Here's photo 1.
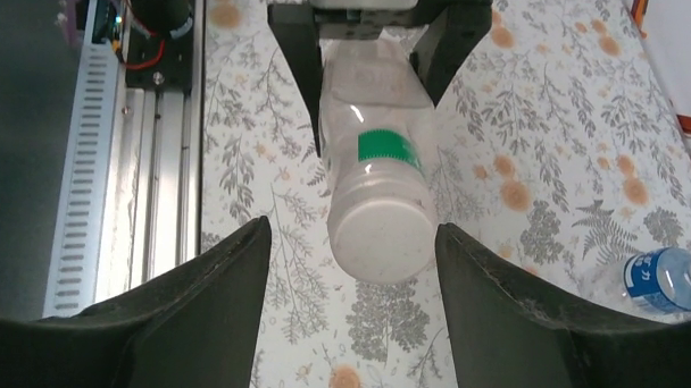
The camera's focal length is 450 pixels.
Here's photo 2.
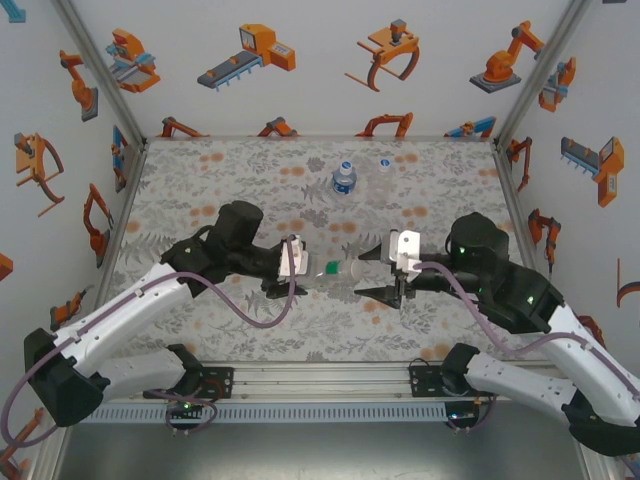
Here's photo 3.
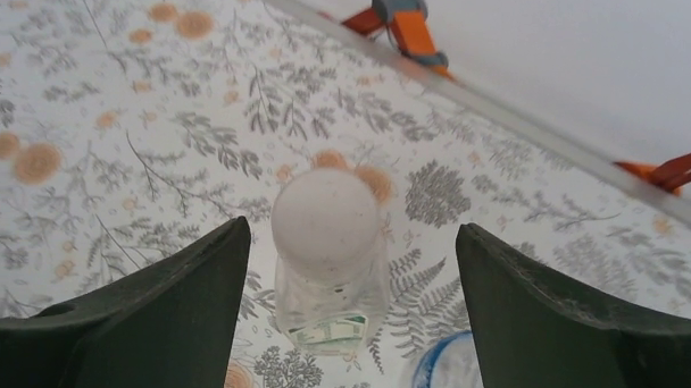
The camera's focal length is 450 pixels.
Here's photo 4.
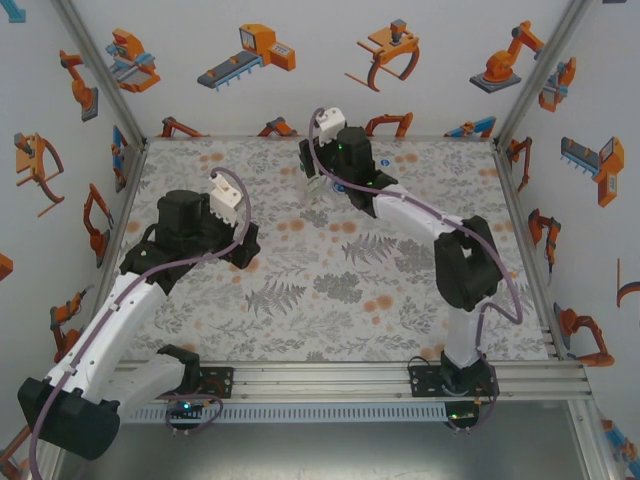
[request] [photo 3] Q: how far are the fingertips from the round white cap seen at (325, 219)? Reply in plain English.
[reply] 1.5 centimetres in a straight line.
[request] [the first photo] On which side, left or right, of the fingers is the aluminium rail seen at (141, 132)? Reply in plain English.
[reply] Looks like left.
